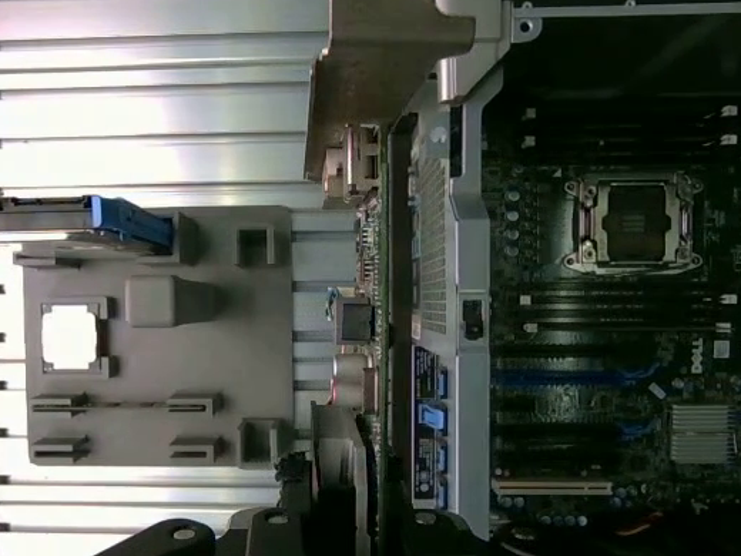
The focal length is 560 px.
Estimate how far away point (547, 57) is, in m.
0.332
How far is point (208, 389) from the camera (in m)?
0.451
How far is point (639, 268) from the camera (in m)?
0.417
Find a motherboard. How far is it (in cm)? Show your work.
Location: (629, 206)
Edges: (624, 101), (624, 509)
Size in the image = 509 − 101 = 408 px
Physical size ≈ 30.5 cm
Depth = focal length × physical size / size in the image = 560 × 30.5 / 408 = 41.9 cm
